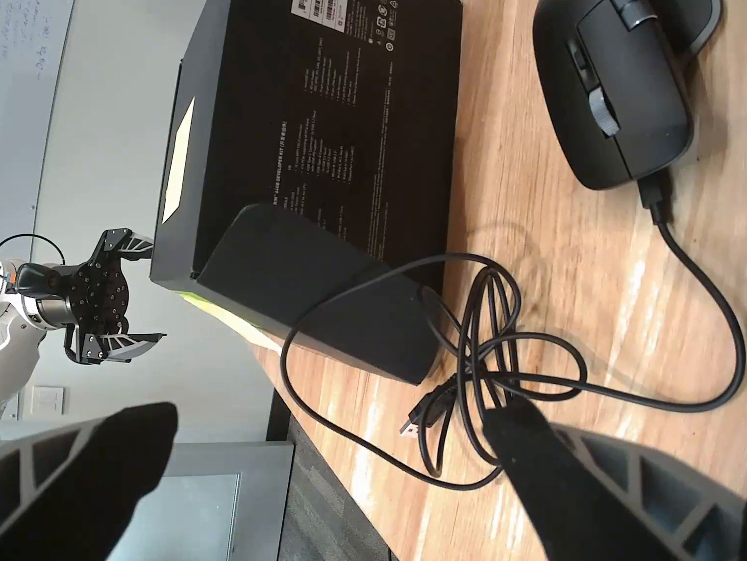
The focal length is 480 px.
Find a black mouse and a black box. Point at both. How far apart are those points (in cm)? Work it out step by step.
Black mouse: pixel (627, 10), depth: about 15.5 cm
Black box: pixel (317, 81), depth: about 26.0 cm
Offset in the image plane: about 11.5 cm
Depth offset = 26.0 - 15.5 = 10.5 cm
Straight-line distance = sqrt(offset in the image plane^2 + depth offset^2) = sqrt(11.5^2 + 10.5^2) = 15.6 cm
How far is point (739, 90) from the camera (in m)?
0.15
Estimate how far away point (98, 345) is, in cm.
48.7
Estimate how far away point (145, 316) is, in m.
2.04
